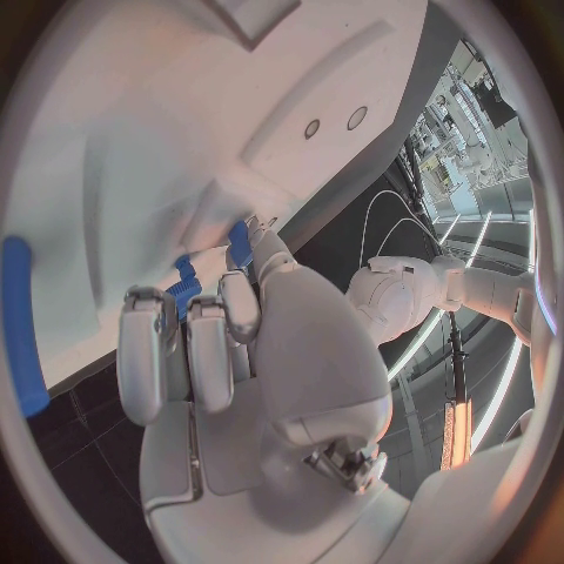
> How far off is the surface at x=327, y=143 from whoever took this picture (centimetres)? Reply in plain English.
The surface at x=327, y=143 has a depth from the camera of 11.0 centimetres.
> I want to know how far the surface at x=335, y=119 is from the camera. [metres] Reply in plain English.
The surface at x=335, y=119 sits 0.085 metres from the camera.
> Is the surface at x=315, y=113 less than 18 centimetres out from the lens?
yes
